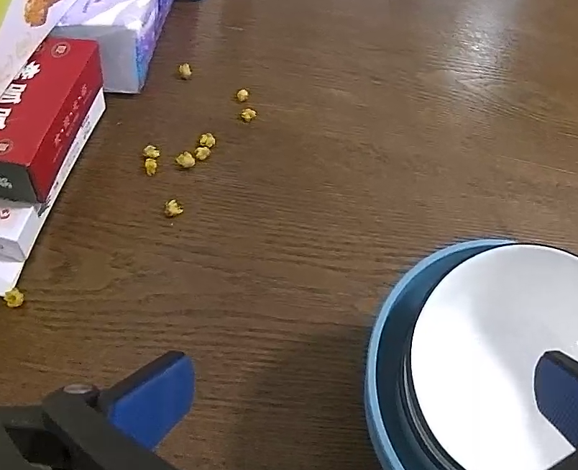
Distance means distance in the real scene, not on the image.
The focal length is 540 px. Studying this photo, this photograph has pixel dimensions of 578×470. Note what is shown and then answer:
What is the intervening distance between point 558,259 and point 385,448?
121mm

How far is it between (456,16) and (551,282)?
38.2cm

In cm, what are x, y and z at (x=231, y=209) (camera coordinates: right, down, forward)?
(-3.6, -1.5, 33.4)

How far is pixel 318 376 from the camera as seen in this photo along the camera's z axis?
279 mm

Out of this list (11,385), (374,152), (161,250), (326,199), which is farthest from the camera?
(374,152)

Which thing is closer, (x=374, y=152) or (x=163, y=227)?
(x=163, y=227)

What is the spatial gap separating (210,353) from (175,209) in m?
0.093

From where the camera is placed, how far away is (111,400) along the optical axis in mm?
102

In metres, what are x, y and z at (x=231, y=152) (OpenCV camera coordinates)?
(-0.040, -0.055, 0.361)

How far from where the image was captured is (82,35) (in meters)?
0.332

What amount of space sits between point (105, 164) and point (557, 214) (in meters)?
0.326

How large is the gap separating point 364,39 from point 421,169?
0.512ft

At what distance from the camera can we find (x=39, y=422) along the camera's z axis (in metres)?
0.087

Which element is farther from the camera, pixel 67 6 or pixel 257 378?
pixel 67 6

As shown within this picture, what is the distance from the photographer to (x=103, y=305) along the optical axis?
0.941 ft

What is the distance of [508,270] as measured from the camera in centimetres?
23.0

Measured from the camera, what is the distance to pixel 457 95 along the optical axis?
43.1 cm

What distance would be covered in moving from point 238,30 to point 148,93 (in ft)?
0.357

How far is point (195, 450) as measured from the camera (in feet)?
0.818

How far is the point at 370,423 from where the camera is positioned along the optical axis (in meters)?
0.196

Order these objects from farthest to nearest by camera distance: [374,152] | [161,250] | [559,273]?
[374,152], [161,250], [559,273]

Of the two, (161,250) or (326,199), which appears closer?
(161,250)

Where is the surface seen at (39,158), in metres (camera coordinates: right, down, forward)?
(-0.137, -0.040, 0.270)
